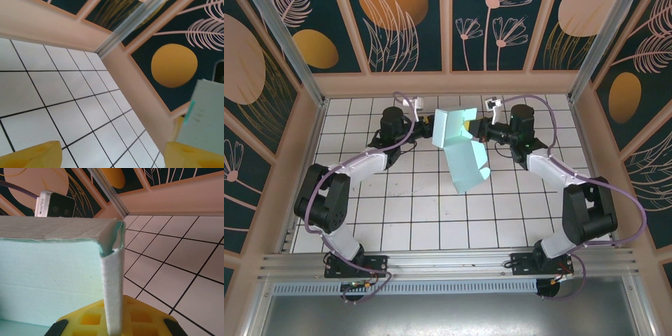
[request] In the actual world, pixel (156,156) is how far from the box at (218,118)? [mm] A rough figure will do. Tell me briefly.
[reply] Somewhere around 552 millimetres.
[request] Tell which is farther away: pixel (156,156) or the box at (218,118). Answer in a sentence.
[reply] Pixel (156,156) is further away.
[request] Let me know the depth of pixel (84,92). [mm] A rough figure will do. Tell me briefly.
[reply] Roughly 511 millimetres.
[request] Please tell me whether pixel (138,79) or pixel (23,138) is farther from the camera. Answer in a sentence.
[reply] Pixel (138,79) is more distant.
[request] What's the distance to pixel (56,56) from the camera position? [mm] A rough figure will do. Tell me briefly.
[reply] Around 512 millimetres.
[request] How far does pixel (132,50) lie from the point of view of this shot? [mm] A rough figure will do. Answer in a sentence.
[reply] Its depth is about 753 millimetres.
